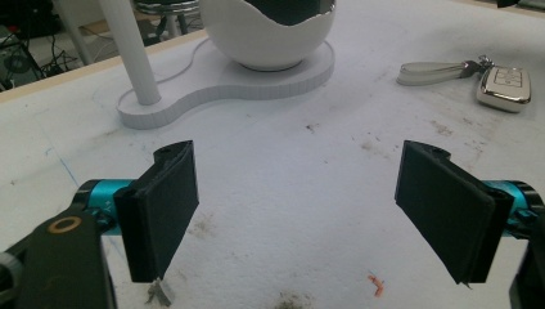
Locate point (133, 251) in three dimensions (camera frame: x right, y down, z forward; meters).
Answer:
(-0.036, 0.025, 0.071)

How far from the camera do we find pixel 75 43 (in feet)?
4.809

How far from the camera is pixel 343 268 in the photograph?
0.157 meters

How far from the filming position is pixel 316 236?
0.564 feet

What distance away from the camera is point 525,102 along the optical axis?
0.251 metres

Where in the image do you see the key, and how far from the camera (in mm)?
[504, 88], 264 mm

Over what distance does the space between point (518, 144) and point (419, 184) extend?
0.209 m

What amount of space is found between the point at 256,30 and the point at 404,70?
0.541ft

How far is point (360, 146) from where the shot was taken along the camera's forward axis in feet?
0.761

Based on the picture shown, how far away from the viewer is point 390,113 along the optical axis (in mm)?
265

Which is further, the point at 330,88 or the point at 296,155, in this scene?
the point at 330,88

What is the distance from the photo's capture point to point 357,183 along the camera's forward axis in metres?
0.203

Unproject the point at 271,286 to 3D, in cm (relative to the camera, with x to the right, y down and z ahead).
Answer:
(0.0, 7.1, 15.0)

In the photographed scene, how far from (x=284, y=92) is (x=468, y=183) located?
226 mm

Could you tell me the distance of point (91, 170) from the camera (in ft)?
0.702

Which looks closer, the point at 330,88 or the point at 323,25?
the point at 323,25

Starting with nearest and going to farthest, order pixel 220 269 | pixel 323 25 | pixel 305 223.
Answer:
pixel 220 269 < pixel 305 223 < pixel 323 25

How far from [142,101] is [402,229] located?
0.236 m
